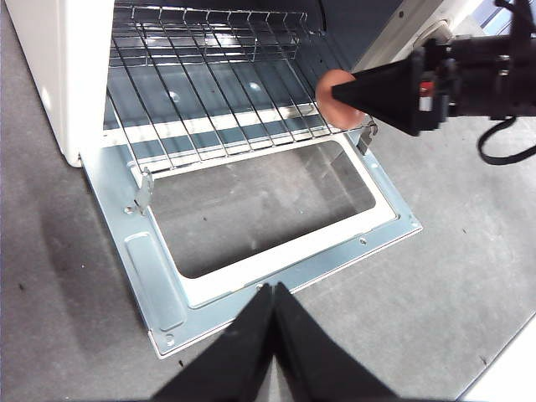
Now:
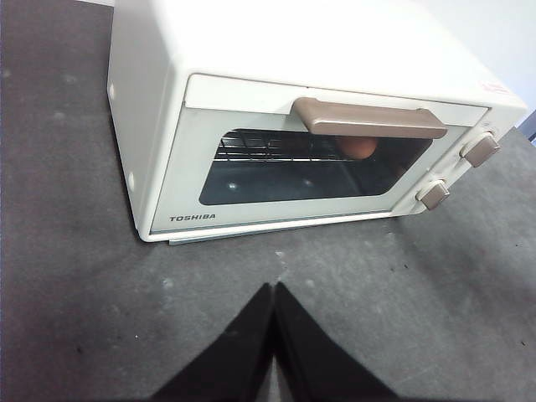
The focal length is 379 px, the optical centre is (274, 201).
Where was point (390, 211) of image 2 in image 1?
hidden
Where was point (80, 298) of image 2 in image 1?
[13, 234]
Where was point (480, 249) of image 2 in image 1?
[429, 146]
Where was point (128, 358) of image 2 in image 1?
[77, 288]
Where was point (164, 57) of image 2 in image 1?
out of view
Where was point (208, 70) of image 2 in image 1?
out of view
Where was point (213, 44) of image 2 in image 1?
out of view
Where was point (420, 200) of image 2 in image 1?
hidden
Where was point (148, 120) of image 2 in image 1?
[46, 20]
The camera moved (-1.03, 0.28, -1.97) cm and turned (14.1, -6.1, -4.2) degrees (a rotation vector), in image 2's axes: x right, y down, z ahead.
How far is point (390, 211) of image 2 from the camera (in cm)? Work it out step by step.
In image 1: hidden, so can't triangulate
Estimated depth ≈ 48.0 cm
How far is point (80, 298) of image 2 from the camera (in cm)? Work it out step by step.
In image 1: (13, 234)
Lens distortion: small
Corrected for the turn = (13, 234) rotated by (-14.1, 6.1, 4.2) degrees = (54, 309)
Shift in x = 54 − 80 = -26 px
Pixels from centre = 54 − 274 = -220 px
Depth = (focal length × move right − pixels from centre × move ahead) / shift = (379 × (-1.03) − (-220) × (-1.97)) / (-26) = (-390.37 − 433.4) / (-26) = -823.77 / (-26) = 31.7 cm
